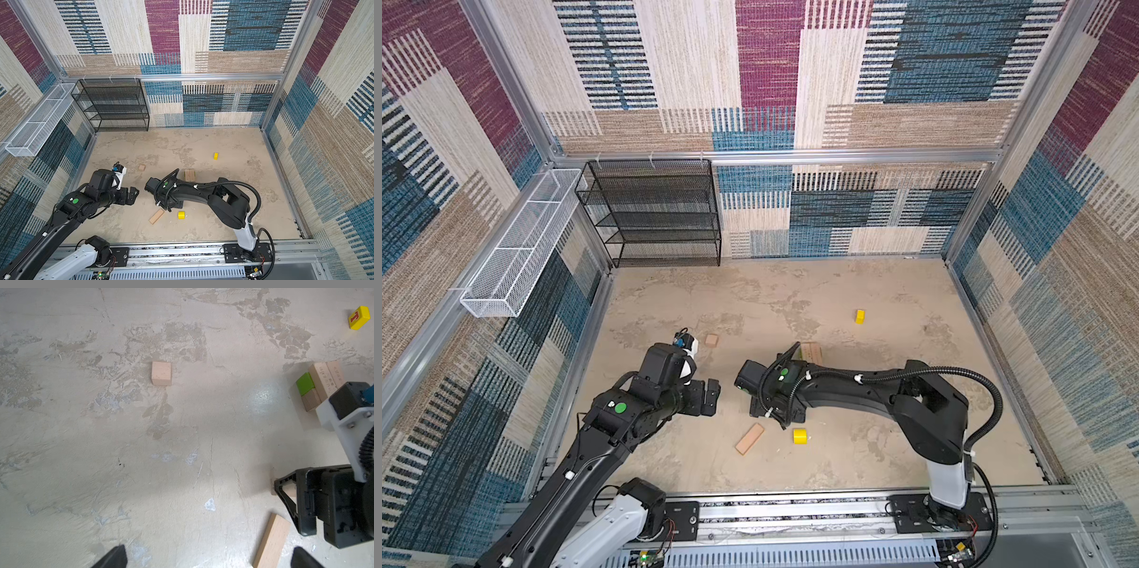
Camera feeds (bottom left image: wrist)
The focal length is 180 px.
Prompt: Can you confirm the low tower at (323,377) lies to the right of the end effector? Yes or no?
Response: yes

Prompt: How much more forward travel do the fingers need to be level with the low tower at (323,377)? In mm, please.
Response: 237 millimetres

